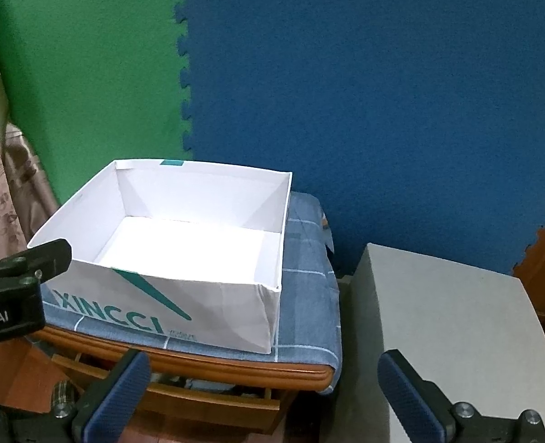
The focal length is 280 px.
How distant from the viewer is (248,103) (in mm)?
534

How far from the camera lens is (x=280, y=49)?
1.543 ft

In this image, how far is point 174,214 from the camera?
458mm

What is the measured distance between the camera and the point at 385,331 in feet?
1.176

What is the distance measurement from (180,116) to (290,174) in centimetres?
33.4

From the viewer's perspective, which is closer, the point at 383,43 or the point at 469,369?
the point at 469,369

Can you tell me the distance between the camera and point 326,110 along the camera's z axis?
1.718 ft

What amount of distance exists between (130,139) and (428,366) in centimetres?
77.2

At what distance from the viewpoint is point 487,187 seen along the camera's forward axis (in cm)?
53.8

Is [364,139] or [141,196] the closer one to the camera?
[141,196]

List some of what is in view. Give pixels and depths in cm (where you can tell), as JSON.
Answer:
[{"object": "drawer", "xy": [194, 401]}, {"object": "grey box", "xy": [458, 344], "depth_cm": 34.1}]

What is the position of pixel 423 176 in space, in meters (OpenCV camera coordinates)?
(0.339, -0.112, 0.561)

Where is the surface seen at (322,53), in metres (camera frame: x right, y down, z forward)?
(0.097, -0.327, 0.462)

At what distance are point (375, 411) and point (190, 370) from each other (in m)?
0.251

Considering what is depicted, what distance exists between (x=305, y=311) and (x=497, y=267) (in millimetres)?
740

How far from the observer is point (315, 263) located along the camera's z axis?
16.24 inches

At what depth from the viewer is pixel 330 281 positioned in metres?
0.402

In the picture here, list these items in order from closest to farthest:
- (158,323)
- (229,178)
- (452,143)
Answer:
(158,323) → (229,178) → (452,143)
